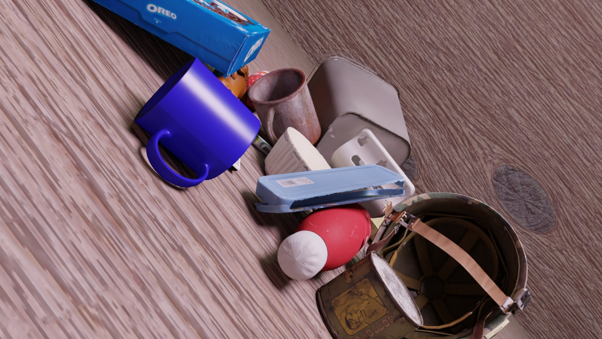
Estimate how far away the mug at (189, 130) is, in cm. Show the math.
Edge pixels: (154, 170), (232, 93)
Actual size parallel to the image plane ≈ 10.1 cm
Size in the image = √((232 − 154)² + (170 − 93)²) = 110 px
Focal length ≈ 430 px
Depth = focal length × actual size / size in the image = 430 × 10.1 / 110 = 39.5 cm
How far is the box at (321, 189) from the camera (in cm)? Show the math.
Edge pixels: (257, 195), (404, 179)
Actual size parallel to the image plane ≈ 18.0 cm
Size in the image = √((404 − 257)² + (195 − 179)²) = 148 px
Depth = focal length × actual size / size in the image = 430 × 18.0 / 148 = 52.3 cm
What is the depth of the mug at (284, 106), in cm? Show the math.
Edge pixels: (290, 68), (313, 144)
Actual size parallel to the image plane ≈ 12.3 cm
Size in the image = √((313 − 290)² + (144 − 68)²) = 79 px
Depth = focal length × actual size / size in the image = 430 × 12.3 / 79 = 66.9 cm
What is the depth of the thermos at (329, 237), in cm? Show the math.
Edge pixels: (276, 257), (371, 220)
Actual size parallel to the image plane ≈ 11.8 cm
Size in the image = √((371 − 276)² + (257 − 220)²) = 102 px
Depth = focal length × actual size / size in the image = 430 × 11.8 / 102 = 49.7 cm
